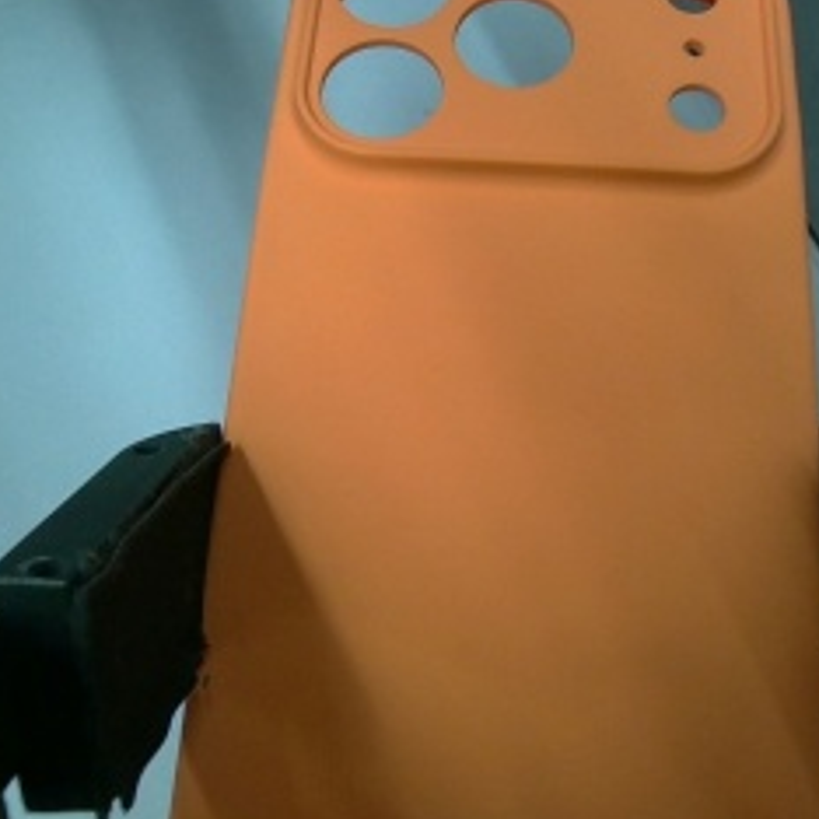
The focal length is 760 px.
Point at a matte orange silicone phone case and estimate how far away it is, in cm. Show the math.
Position in the image: (516, 593)
Opposite edges: (229, 409), (813, 409)
Size in pixels = 813 - 229 = 584 px
Physical size ≈ 6.4 cm
Depth = focal length * physical size / size in pixels = 760 * 6.4 / 584 = 8.3 cm
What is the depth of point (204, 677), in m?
0.077
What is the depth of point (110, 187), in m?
0.175
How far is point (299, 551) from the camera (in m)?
0.080
